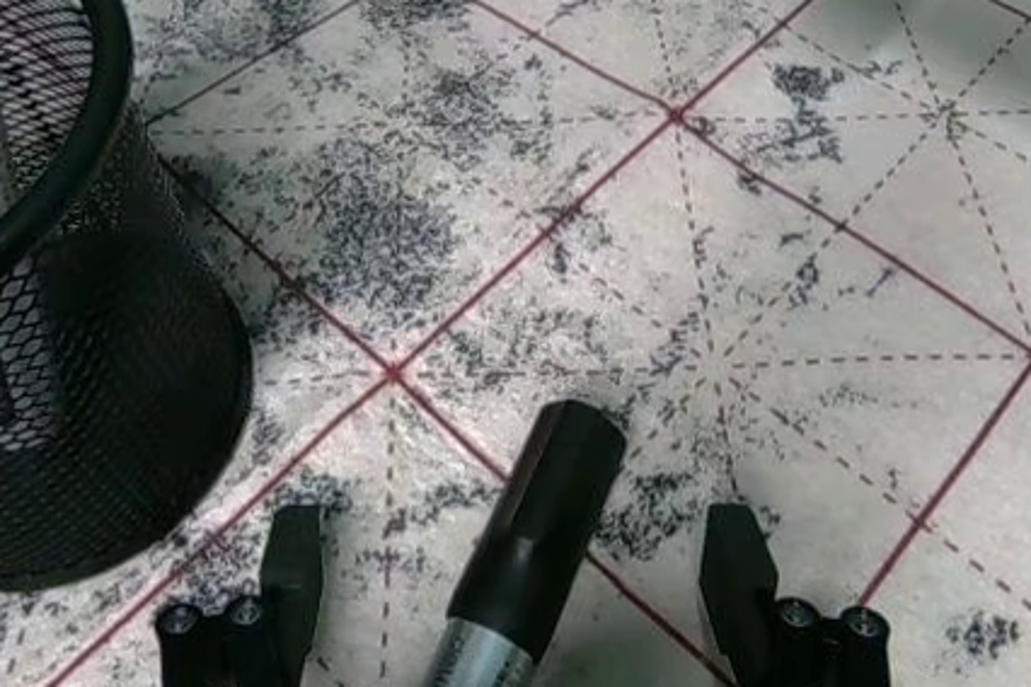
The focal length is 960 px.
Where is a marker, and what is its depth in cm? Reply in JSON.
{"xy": [514, 586], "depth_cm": 16.6}
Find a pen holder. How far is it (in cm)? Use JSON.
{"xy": [90, 306], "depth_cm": 14.1}
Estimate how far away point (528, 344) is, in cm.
20.9
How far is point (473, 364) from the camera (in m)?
0.207
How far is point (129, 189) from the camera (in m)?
0.144
